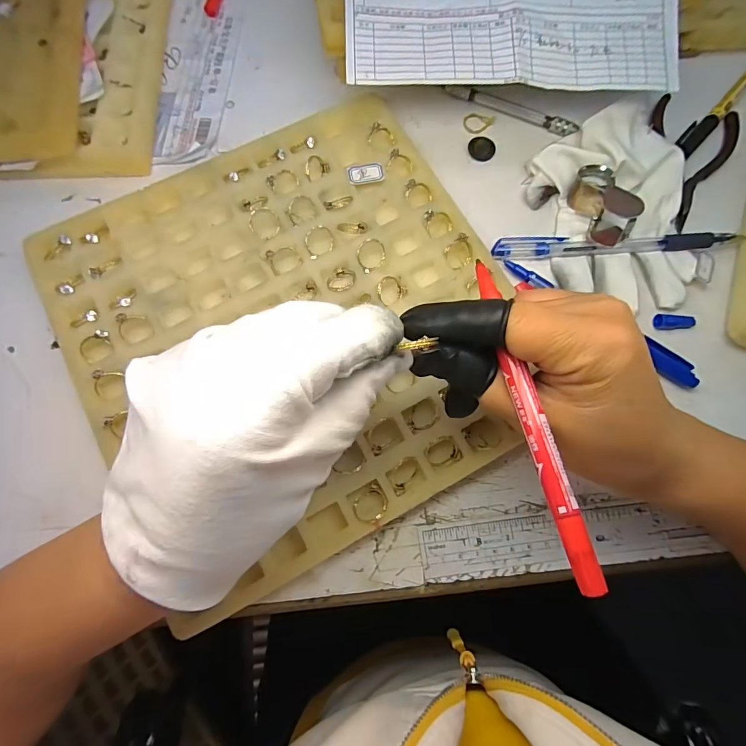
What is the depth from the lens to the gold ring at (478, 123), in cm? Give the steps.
Edge pixels: (462, 121), (494, 121)
Real size across the line of sight ~ 2.4 cm
Size in the image = 494 - 462 = 32 px
Focal length ~ 410 px
Distance = focal length * real size / size in the image = 410 * 2.4 / 32 = 30.8 cm
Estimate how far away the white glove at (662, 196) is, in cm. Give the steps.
Edge pixels: (634, 103), (634, 312)
Real size across the line of sight ~ 13.8 cm
Size in the image = 312 - 103 = 209 px
Distance = focal length * real size / size in the image = 410 * 13.8 / 209 = 27.1 cm
